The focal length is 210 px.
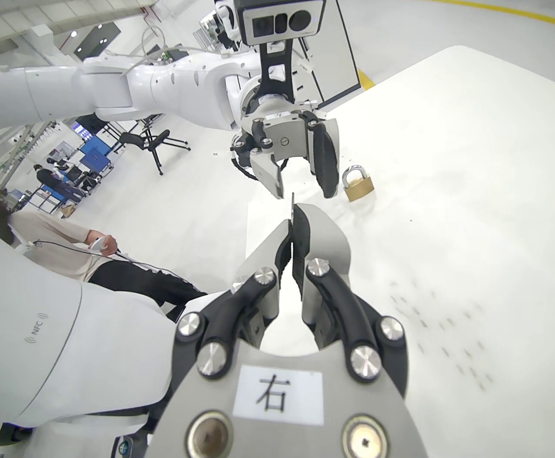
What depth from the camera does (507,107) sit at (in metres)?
0.27

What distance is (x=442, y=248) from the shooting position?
234 mm

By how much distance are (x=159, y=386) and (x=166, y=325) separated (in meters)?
0.11

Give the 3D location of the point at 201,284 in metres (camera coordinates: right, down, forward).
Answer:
(-0.589, 0.438, 1.677)

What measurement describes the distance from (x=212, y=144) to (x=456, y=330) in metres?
3.63

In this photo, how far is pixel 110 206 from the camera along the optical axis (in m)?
4.16

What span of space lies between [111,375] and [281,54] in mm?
497

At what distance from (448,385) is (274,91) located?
33.9 cm

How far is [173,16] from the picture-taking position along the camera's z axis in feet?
13.36

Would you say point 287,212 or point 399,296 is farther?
point 287,212

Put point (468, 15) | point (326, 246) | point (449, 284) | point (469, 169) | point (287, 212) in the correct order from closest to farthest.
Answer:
1. point (326, 246)
2. point (449, 284)
3. point (469, 169)
4. point (287, 212)
5. point (468, 15)

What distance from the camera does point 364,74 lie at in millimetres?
2065

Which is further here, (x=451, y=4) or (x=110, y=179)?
(x=110, y=179)

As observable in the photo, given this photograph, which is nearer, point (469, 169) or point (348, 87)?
point (469, 169)

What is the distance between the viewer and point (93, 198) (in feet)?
15.45

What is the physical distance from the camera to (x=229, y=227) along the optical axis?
1.88m

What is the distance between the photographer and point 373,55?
2.19m

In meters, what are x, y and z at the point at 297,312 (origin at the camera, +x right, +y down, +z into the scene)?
(0.031, 0.116, 0.295)

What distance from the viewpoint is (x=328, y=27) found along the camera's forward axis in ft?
4.99

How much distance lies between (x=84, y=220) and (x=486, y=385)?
5.85 metres

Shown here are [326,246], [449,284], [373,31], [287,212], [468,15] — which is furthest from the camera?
[373,31]

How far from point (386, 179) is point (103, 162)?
644.0cm

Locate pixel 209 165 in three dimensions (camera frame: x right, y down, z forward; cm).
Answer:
(-93.1, -89.7, 287.5)
